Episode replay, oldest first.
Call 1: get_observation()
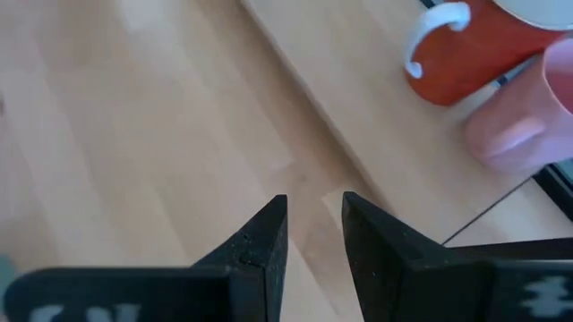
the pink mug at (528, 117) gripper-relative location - 17 cm to the right; 1 cm up; 12 cm forward
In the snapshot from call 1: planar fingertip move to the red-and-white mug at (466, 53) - 14 cm to the right; 6 cm up
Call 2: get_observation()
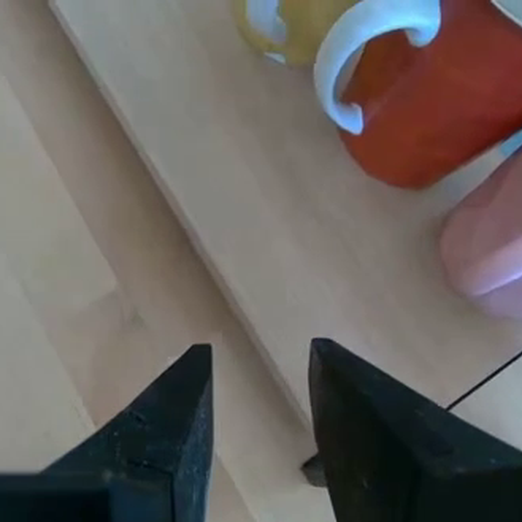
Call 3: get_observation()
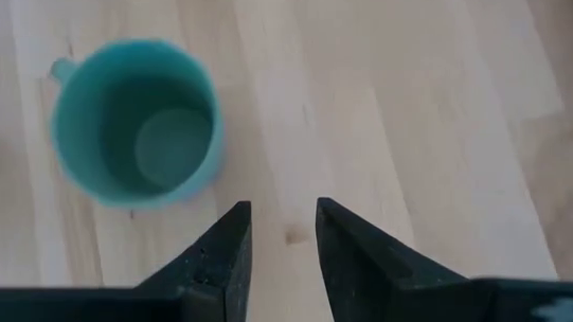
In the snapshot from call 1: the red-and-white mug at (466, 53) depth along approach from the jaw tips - 16 cm
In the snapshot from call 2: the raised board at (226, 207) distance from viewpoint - 27 cm
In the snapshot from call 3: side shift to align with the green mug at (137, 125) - 10 cm to the left
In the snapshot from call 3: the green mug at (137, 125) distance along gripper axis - 15 cm
